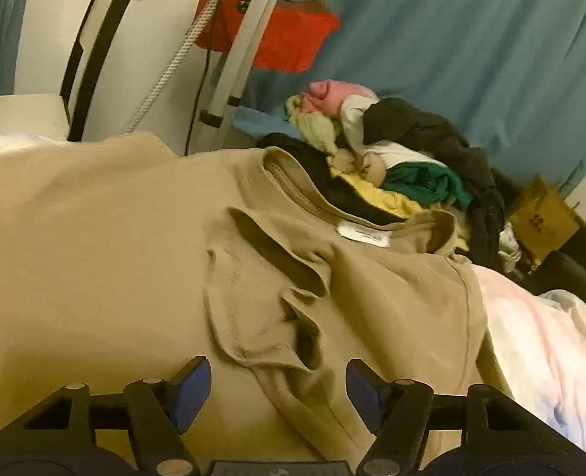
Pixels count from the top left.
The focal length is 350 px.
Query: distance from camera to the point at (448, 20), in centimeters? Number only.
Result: 104
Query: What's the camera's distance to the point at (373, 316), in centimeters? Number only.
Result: 20
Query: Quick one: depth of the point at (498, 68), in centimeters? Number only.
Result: 112
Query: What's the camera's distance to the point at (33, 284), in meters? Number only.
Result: 0.13
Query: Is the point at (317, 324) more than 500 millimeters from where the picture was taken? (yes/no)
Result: No
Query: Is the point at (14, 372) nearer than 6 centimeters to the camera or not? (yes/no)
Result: No
